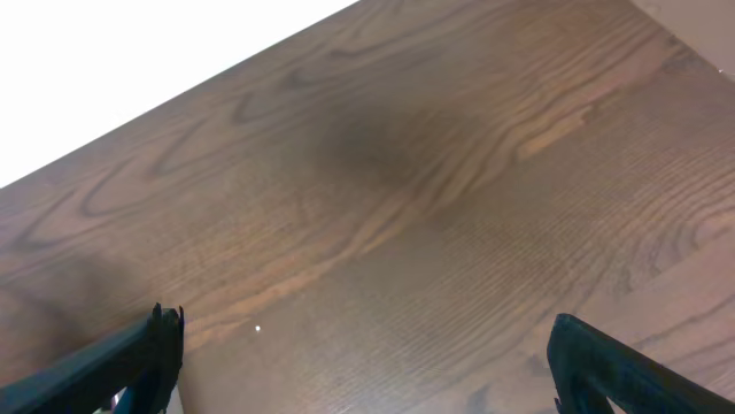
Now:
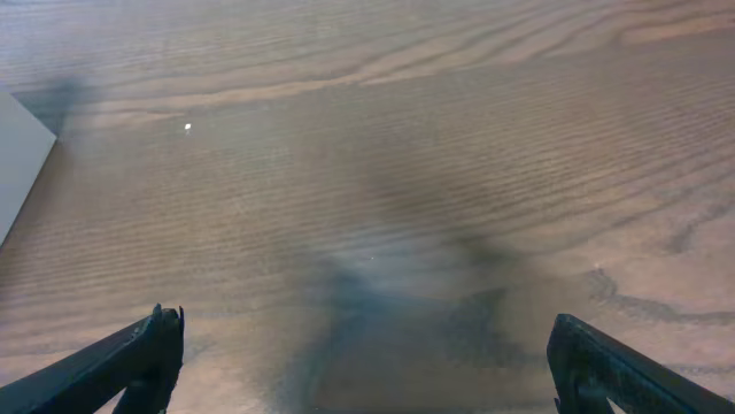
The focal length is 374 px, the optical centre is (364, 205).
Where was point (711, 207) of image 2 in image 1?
[584, 292]
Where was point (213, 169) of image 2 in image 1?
[293, 358]
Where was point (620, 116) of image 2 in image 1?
[527, 233]
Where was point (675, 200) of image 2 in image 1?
[566, 293]
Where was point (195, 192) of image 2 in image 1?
[291, 379]
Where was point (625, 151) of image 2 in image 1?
[534, 262]
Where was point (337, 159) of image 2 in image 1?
[366, 325]
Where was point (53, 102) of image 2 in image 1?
hidden
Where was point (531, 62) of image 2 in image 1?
[463, 199]
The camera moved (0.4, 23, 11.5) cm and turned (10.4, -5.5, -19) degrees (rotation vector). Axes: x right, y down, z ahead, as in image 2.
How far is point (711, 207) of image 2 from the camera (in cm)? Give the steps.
Same point in image 1: (584, 292)
Lens distortion: small
Corrected for the turn = (584, 292) rotated by (-10.4, 5.5, 19) degrees = (596, 461)
Shift in y = 461 - 207 = 254 px
Pixels from centre = 461 - 205 = 256 px
Depth = (focal length · move down - pixels from centre · move ahead) / shift = (374 · 23 - 256 · 11.5) / 254 = (8602 - 2944) / 254 = 5658 / 254 = 22.3 cm
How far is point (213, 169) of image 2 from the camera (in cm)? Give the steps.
Same point in image 1: (293, 358)
Lens distortion: small
Corrected for the turn = (293, 358) rotated by (-10.4, 5.5, 19) degrees = (264, 410)
Shift in y = 410 - 169 = 241 px
Pixels from centre = 410 - 205 = 205 px
Depth = (focal length · move down - pixels from centre · move ahead) / shift = (374 · 23 - 205 · 11.5) / 241 = (8602 - 2357.5) / 241 = 6244.5 / 241 = 25.9 cm
